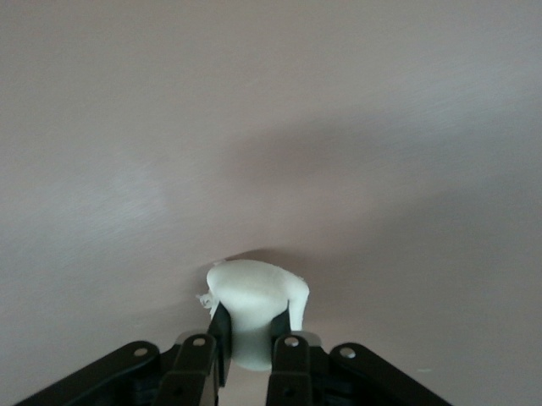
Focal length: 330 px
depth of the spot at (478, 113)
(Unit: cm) 17.7 cm.
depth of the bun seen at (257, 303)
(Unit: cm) 14.0 cm.
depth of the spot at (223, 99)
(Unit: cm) 17.3 cm.
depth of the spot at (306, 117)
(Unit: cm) 17.5 cm.
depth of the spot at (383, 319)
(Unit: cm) 18.6 cm.
